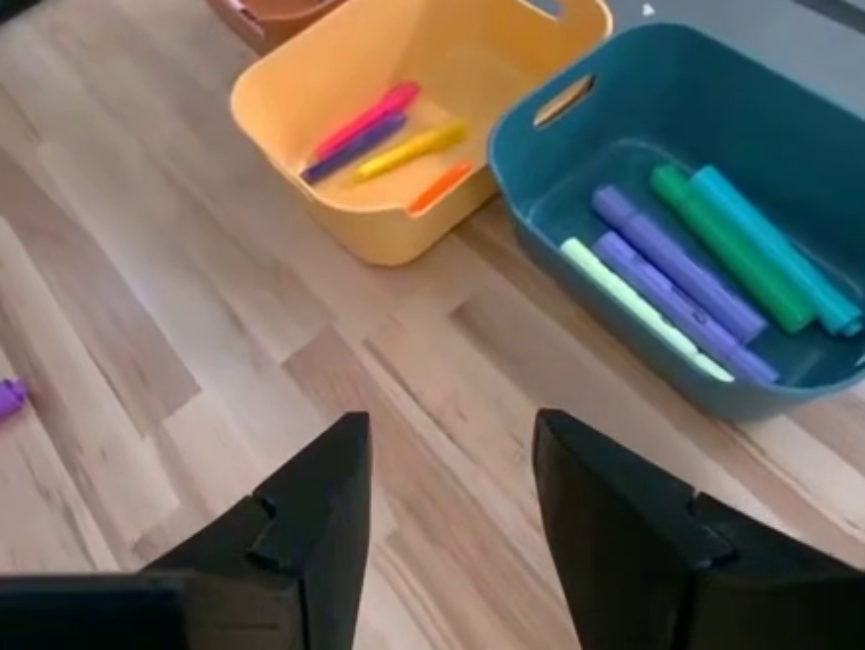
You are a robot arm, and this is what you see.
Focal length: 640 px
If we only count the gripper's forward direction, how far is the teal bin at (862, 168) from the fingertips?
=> Approx. 22.5 cm
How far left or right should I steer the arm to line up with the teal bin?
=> Right: 21.8 cm
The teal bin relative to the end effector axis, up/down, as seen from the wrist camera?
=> Up: 1.8 cm
